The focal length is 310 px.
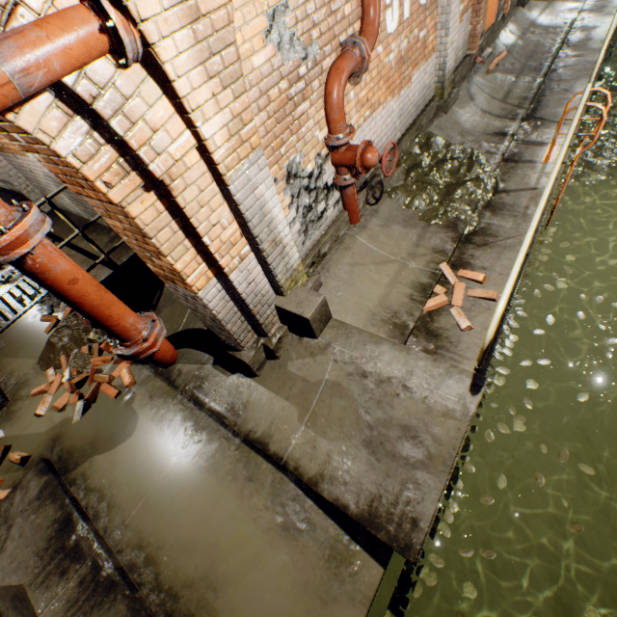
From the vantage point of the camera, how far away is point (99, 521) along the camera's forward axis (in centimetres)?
352

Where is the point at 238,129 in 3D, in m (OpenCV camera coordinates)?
(-0.52, -1.34, 2.32)

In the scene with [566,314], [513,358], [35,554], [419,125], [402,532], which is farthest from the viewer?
[566,314]

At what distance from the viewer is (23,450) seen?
438 cm

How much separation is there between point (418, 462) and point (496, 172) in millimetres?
4635

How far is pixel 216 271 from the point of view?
2.94 m

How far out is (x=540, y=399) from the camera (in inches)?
288

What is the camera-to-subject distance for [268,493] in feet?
10.7

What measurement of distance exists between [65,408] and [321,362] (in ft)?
13.3

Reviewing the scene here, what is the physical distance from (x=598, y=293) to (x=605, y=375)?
247cm

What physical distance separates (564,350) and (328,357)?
768cm

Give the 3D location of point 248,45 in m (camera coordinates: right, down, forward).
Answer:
(-0.47, -2.05, 2.41)

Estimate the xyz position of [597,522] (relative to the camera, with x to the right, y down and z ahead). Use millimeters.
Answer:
(5652, 4180, 6039)

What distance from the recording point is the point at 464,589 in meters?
3.17

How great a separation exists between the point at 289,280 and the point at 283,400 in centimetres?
141

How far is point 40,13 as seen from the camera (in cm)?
141

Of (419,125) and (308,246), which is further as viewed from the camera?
(419,125)

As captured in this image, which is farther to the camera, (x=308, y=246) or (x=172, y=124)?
(x=308, y=246)

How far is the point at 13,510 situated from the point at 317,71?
6.06 meters

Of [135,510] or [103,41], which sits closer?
[103,41]

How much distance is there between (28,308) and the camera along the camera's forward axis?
645cm

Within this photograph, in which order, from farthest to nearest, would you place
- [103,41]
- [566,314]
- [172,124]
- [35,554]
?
[566,314] > [35,554] > [172,124] > [103,41]

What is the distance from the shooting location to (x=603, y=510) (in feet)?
20.1
